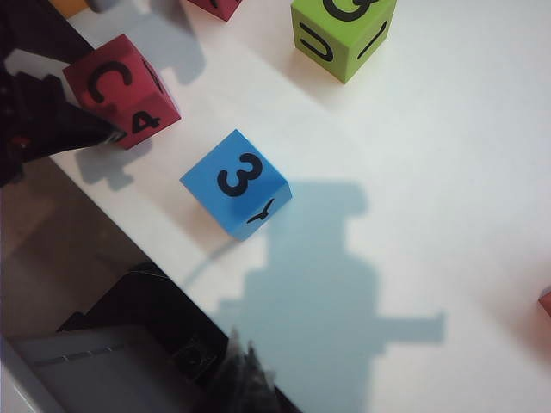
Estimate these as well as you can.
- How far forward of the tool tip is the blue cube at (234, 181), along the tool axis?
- 15.8 centimeters
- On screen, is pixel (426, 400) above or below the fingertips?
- below
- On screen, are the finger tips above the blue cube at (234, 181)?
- no
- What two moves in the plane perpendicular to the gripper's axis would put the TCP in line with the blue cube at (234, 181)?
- 2.4 centimeters left / 3.5 centimeters down
